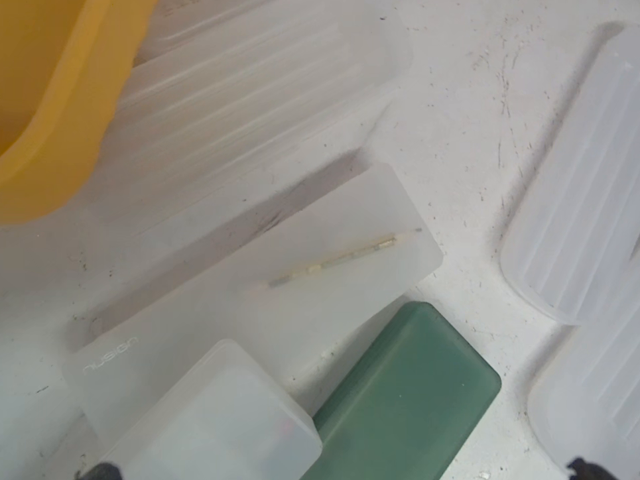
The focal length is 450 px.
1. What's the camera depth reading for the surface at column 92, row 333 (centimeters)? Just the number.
24.7
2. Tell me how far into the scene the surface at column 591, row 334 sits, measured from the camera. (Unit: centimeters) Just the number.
28.4
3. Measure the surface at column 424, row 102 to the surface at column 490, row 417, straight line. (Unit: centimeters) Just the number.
19.6
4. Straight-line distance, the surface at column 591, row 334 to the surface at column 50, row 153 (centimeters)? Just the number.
31.5
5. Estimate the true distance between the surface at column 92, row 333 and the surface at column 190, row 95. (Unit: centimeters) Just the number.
13.4
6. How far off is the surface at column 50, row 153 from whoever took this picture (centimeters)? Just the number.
17.6
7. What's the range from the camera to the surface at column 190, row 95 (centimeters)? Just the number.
26.6
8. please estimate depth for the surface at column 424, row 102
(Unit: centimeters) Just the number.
29.7
